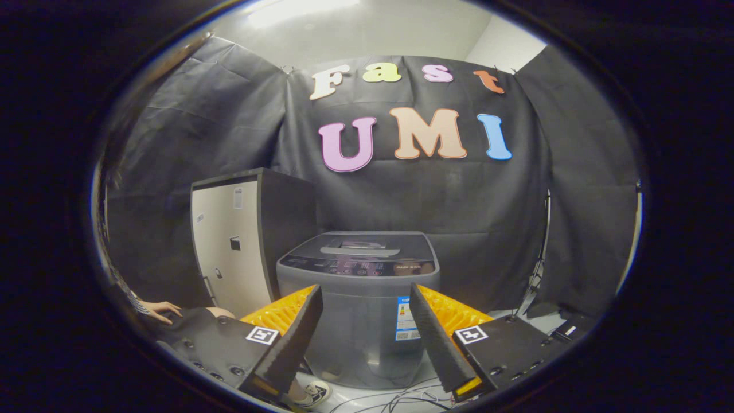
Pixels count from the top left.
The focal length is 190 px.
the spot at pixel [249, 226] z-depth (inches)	14.3
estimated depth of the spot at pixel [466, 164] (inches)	29.3
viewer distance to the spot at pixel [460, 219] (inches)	30.1
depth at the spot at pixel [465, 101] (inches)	28.4
